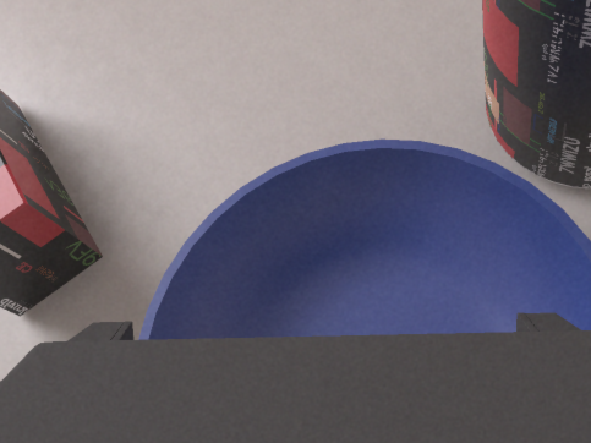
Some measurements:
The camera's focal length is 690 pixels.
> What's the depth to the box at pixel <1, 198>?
I'd estimate 8.3 inches.
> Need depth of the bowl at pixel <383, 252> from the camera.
I'd say 8.4 inches.
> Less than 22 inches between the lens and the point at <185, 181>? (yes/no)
yes
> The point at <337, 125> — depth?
Roughly 9.6 inches from the viewpoint.
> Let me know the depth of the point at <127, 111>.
Close to 10.7 inches.
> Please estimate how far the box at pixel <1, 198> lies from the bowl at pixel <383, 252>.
Somewhere around 4.6 inches.
